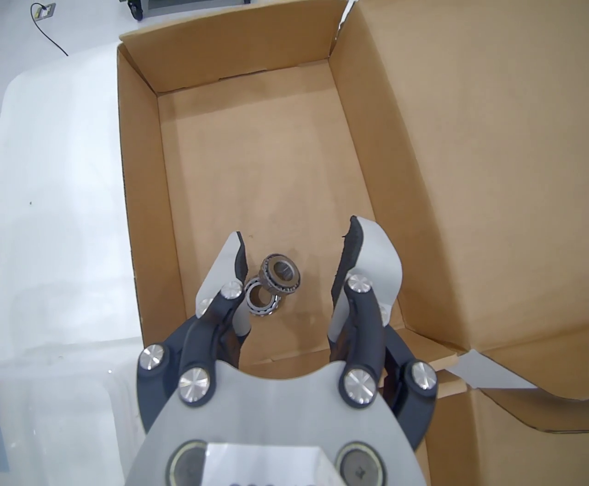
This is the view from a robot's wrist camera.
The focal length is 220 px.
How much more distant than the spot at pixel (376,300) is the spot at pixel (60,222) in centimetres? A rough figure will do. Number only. 14
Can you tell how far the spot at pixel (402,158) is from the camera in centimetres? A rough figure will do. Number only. 17
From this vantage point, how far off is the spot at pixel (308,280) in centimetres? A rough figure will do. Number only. 20
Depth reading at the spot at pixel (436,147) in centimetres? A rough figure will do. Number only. 15
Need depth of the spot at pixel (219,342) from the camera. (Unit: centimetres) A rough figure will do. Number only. 7
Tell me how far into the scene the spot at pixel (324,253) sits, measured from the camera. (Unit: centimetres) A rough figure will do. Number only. 21
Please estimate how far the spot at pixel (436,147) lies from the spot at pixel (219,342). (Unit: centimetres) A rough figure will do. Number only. 18
